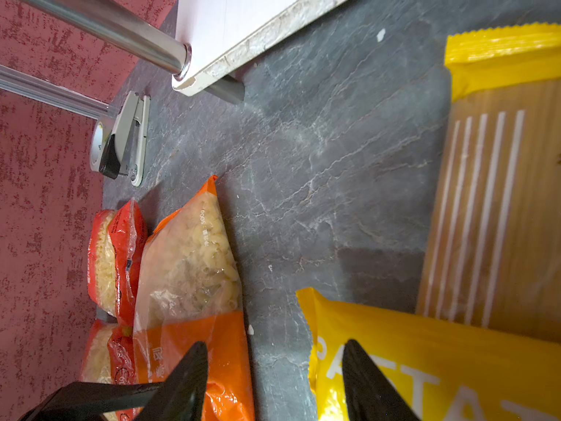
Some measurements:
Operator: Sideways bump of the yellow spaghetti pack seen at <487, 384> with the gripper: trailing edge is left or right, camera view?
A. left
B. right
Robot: A.
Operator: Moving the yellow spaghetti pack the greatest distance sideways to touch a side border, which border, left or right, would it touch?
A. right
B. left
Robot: B.
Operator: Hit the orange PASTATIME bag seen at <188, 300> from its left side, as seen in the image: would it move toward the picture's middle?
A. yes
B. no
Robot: A.
